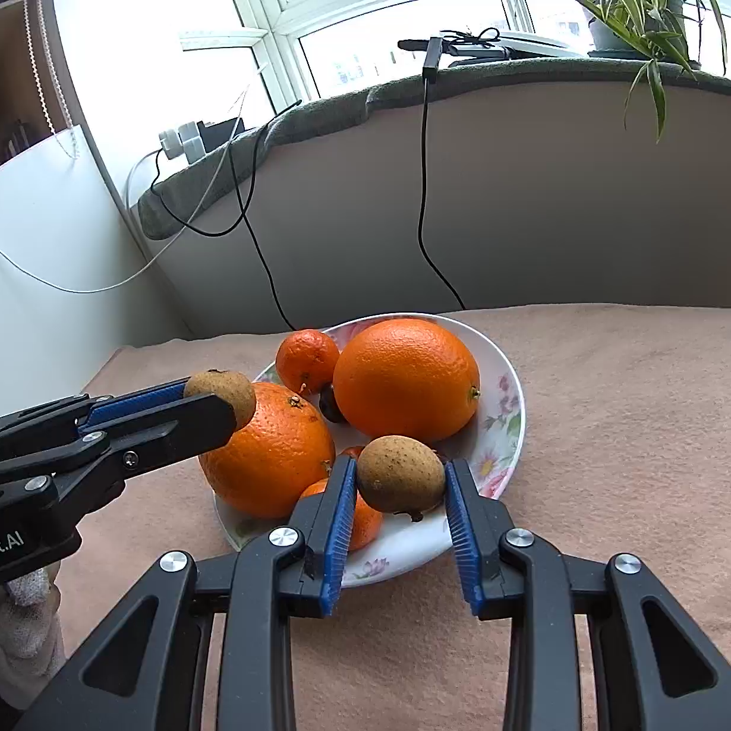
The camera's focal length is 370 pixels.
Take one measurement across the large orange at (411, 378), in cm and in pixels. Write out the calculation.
Actual size ≈ 7.1 cm
Opposite edges: (334, 372), (479, 385)
Apparent size = sqrt((479 - 334)^2 + (385 - 372)^2) = 146 px
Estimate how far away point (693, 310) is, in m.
0.211
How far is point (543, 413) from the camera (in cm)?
19.5
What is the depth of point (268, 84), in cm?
81.8
